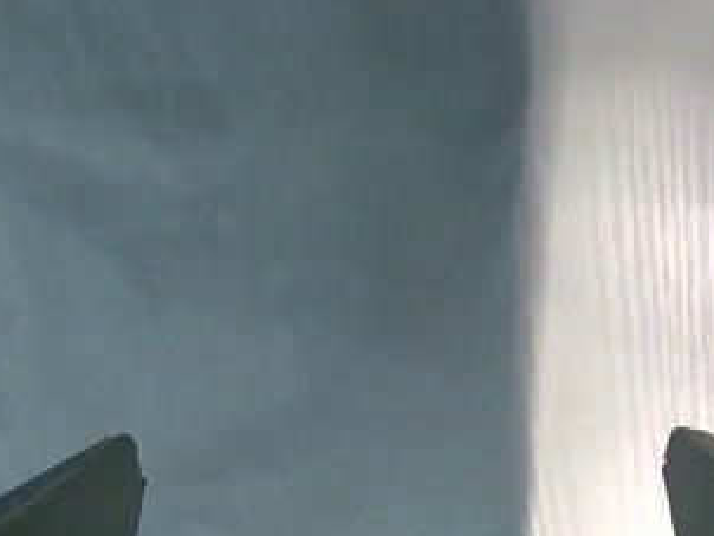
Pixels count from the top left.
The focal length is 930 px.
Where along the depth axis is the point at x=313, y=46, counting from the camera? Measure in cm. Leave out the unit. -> 20.0
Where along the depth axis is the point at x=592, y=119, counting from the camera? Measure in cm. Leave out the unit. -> 18.6
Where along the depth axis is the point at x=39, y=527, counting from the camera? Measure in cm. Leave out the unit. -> 10.9
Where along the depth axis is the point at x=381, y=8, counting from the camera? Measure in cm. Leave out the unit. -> 19.1
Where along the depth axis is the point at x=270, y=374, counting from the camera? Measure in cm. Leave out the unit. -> 24.3
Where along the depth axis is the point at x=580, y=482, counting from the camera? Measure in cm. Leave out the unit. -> 22.6
